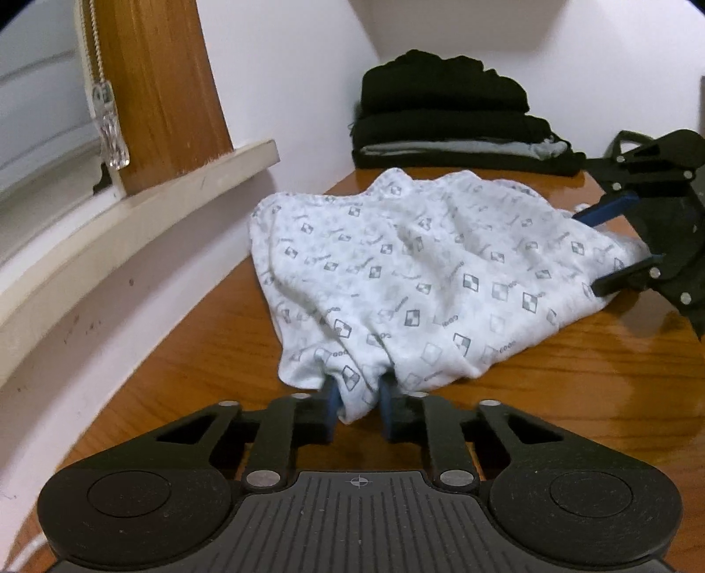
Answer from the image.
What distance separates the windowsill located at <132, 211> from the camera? 18.0 cm
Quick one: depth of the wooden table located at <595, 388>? 13.8 cm
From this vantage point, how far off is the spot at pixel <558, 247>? 17.8 cm
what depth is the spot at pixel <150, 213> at 19.1 cm
